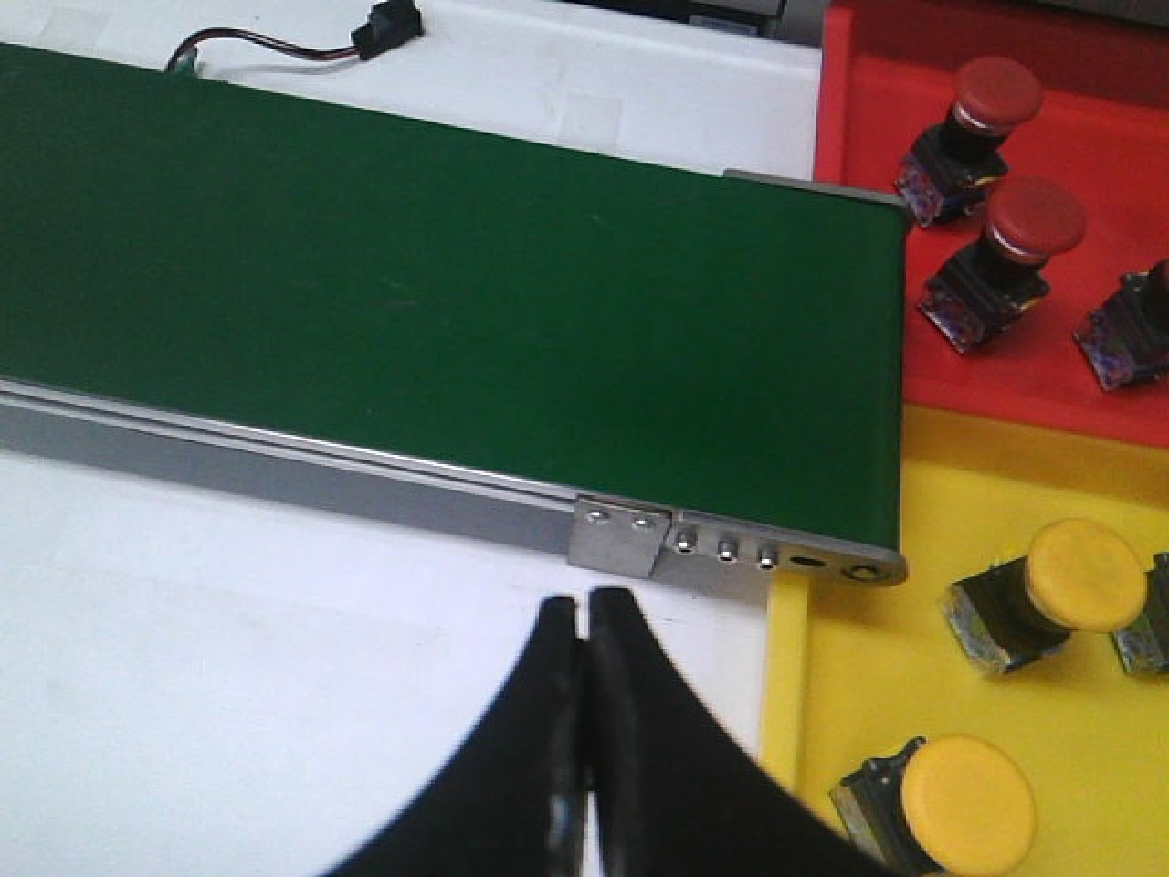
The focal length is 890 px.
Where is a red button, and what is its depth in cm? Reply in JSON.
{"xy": [1000, 92], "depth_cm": 38.9}
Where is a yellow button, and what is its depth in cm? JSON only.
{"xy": [1085, 576], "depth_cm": 29.1}
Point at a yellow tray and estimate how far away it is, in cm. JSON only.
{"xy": [870, 671], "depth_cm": 34.7}
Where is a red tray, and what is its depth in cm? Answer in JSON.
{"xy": [1098, 137], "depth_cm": 48.4}
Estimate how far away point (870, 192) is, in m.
0.369
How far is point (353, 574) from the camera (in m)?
0.359
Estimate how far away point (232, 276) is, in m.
0.336
